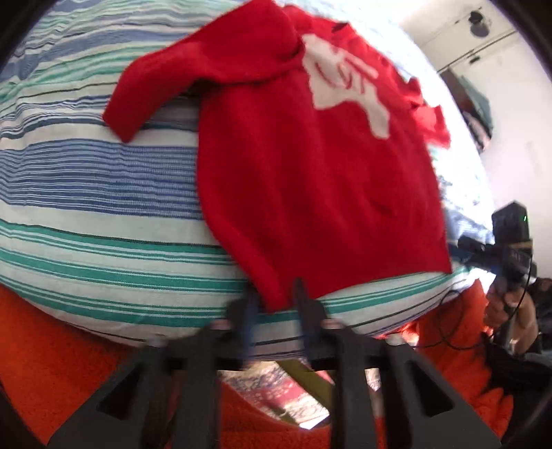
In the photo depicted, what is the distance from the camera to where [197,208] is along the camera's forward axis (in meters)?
0.127

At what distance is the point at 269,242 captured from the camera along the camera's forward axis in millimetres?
132

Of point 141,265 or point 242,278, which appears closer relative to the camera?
point 141,265

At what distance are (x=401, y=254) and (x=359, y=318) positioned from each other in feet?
0.251

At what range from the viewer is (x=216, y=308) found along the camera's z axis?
4.65 inches

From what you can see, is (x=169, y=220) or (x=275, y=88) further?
(x=275, y=88)

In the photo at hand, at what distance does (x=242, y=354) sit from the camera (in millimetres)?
69

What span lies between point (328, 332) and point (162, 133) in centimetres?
15.8

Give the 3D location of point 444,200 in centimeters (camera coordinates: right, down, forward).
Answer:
(28.1, -4.7, 26.5)

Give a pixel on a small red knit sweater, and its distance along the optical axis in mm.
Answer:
[311, 166], 148 mm

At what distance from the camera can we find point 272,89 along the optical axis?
0.515 feet

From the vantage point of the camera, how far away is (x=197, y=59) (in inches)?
4.54

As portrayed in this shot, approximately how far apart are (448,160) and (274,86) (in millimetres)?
406

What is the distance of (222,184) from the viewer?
0.436ft

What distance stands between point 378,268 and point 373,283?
0.045 feet

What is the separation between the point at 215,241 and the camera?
0.417ft

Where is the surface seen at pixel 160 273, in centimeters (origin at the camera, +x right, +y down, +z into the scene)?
(-6.5, 2.6, 10.9)

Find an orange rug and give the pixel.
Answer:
(69, 373)

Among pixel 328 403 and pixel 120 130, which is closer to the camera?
pixel 120 130
